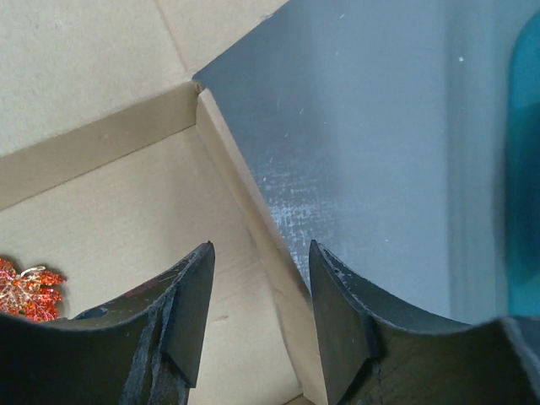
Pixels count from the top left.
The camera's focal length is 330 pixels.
To bring the tool in line with the small red glittery leaf, nudge it left.
To bring the tool in line with the cardboard near (124,172), nudge it left.
The distance between the camera and the small red glittery leaf comes out to 17.2 centimeters.
